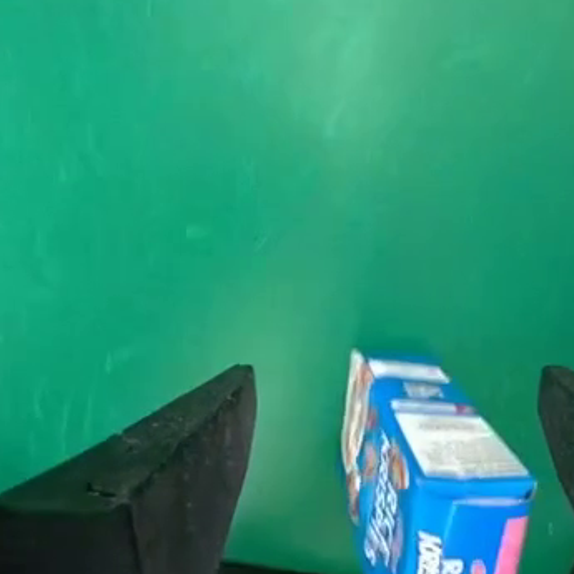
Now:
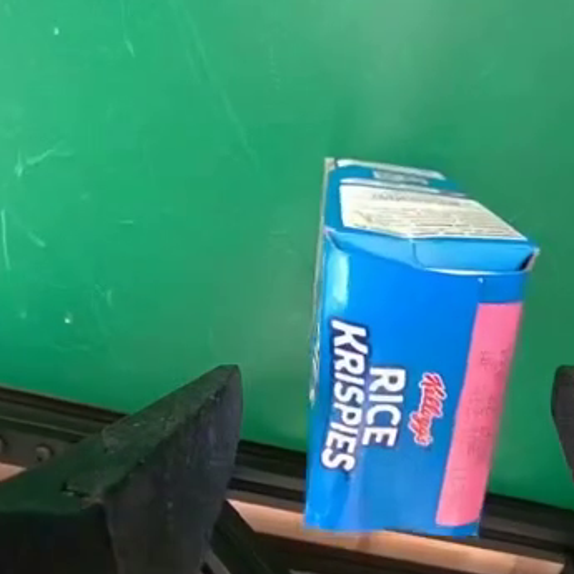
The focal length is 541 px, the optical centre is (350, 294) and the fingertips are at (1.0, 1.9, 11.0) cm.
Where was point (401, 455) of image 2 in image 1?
out of view
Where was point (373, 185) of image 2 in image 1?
[414, 409]
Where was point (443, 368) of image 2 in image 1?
[485, 557]
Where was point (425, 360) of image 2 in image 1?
[474, 554]
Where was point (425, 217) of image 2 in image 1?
[462, 452]
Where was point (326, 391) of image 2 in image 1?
[411, 572]
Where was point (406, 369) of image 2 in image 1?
[463, 560]
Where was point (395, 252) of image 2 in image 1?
[457, 492]
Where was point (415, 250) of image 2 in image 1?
[468, 489]
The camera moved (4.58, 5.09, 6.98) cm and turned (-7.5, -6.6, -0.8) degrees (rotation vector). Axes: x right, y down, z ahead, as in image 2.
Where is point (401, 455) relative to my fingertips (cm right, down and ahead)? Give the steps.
Same point in image 1: out of view, so can't triangulate
Depth by eye ≈ 10.7 cm
Right of the camera = (x - centre x) · depth / focal length = (401 - 350) · 10.7 / 541 = 1.0 cm
Down from the camera = (y - centre y) · depth / focal length = (455 - 294) · 10.7 / 541 = 3.2 cm
From the fingertips = (right, down, depth) - fingertips = (1.0, 3.2, 10.7) - (1.0, 1.9, 11.0) = (0.0, 1.3, -0.3) cm
Between the fingers? maybe
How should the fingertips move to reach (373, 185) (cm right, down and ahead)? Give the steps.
Same point in image 1: (414, 409)
Lens distortion: small
With the camera's turn undone = (414, 409) rotated by (7.5, 6.6, 0.8) degrees = (475, 339)
Parallax in y = 339 - 185 = 154 px
Pixels from centre = 339 - 294 = 45 px
Depth = (focal length · move down - pixels from centre · move ahead) / parallax = (541 · 5.09 - 45 · 6.98) / 154 = (2753.69 - 314.1) / 154 = 2439.59 / 154 = 15.8 cm
Right of the camera = (x - centre x) · depth / focal length = (373 - 350) · 15.8 / 541 = 0.7 cm
Down from the camera = (y - centre y) · depth / focal length = (185 - 294) · 15.8 / 541 = -3.2 cm
From the fingertips = (right, down, depth) - fingertips = (0.7, -3.2, 15.8) - (1.0, 1.9, 11.0) = (-0.3, -5.1, 4.8) cm
Between the fingers? no
